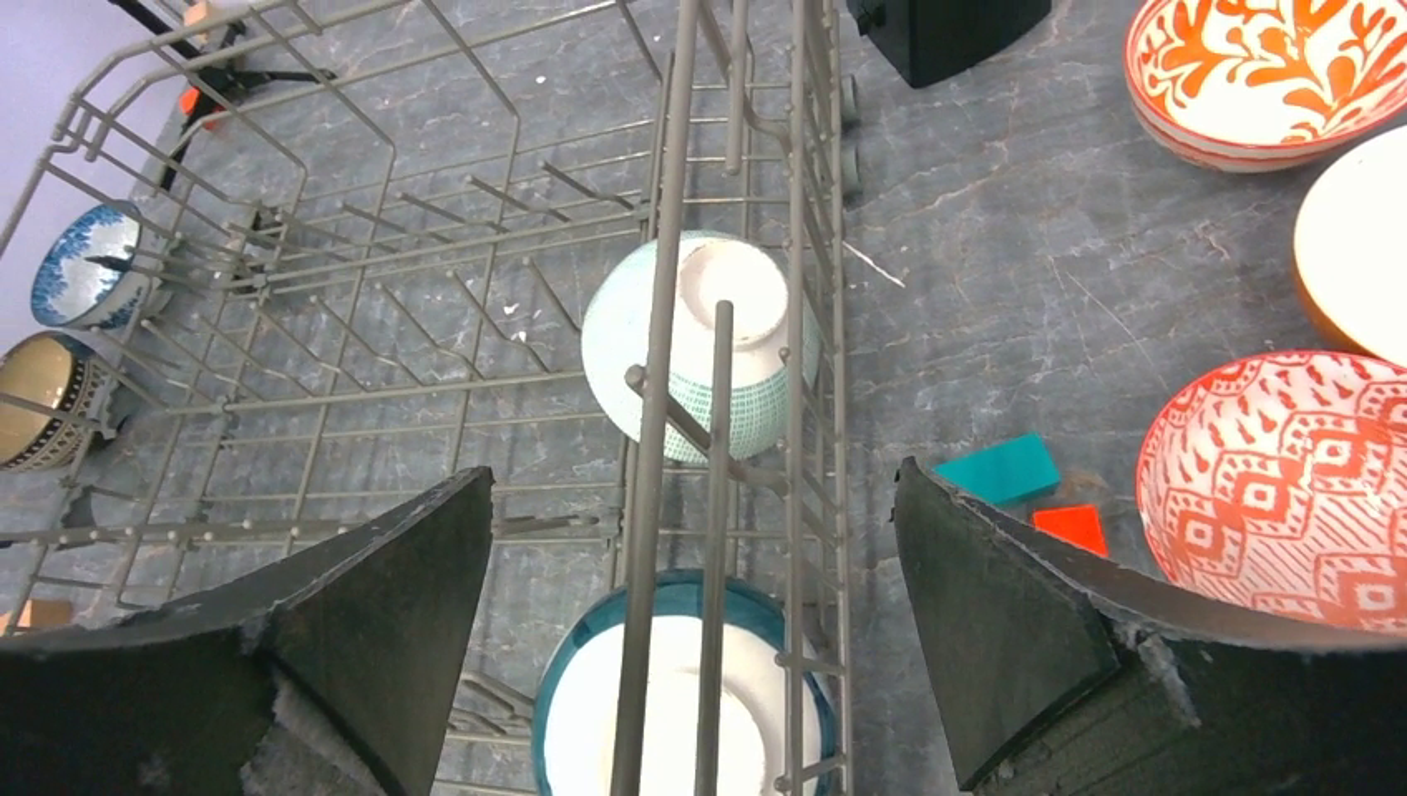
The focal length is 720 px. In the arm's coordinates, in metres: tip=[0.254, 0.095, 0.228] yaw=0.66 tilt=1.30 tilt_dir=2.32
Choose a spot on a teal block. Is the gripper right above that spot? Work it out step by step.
Teal block: at (1009, 473)
Where the gripper would land: (796, 562)
Offset right in the picture ≈ 0.077 m
Offset up in the picture ≈ 0.050 m
Picture right, in the arm's axes = (cos(yaw), sin(yaw)) = (cos(0.66), sin(0.66)) = (0.790, 0.613)
Picture up, in the arm's axes = (-sin(yaw), cos(yaw)) = (-0.613, 0.790)
Move = offset right × picture right + offset up × picture up = 0.077 × (0.790, 0.613) + 0.050 × (-0.613, 0.790) = (0.030, 0.087) m
Target = tip + move = (0.254, 0.095) + (0.030, 0.087) = (0.284, 0.182) m
Distance to move = √(0.030² + 0.087²) = 0.092 m
Lined up (within 0.02 m)? 0.092 ≥ 0.02, so no
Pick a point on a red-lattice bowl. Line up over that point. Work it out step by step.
Red-lattice bowl: at (1273, 460)
Where the gripper would land: (796, 562)
Offset right in the picture ≈ 0.179 m
Offset up in the picture ≈ 0.048 m
Picture right, in the arm's axes = (cos(yaw), sin(yaw)) = (cos(0.66), sin(0.66)) = (0.790, 0.613)
Picture up, in the arm's axes = (-sin(yaw), cos(yaw)) = (-0.613, 0.790)
Move = offset right × picture right + offset up × picture up = 0.179 × (0.790, 0.613) + 0.048 × (-0.613, 0.790) = (0.112, 0.148) m
Target = tip + move = (0.254, 0.095) + (0.112, 0.148) = (0.366, 0.243) m
Distance to move = √(0.112² + 0.148²) = 0.186 m
Already lined up (within 0.02 m)? 0.186 ≥ 0.02, so no
